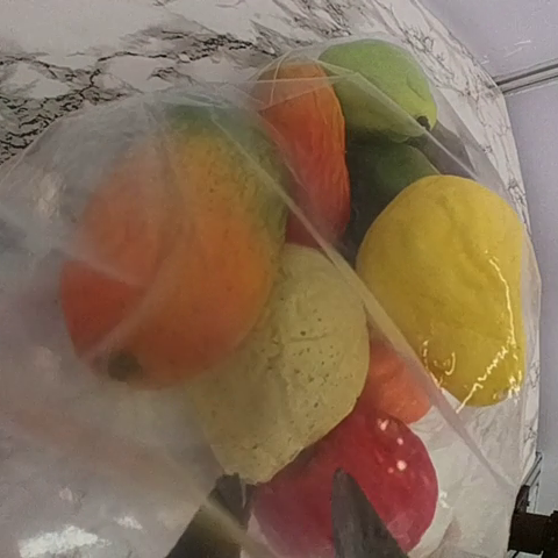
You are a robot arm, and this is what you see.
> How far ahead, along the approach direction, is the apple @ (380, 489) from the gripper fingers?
about 27mm
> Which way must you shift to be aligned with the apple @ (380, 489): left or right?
right
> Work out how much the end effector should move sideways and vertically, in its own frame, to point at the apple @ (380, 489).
right by 36mm, down by 38mm
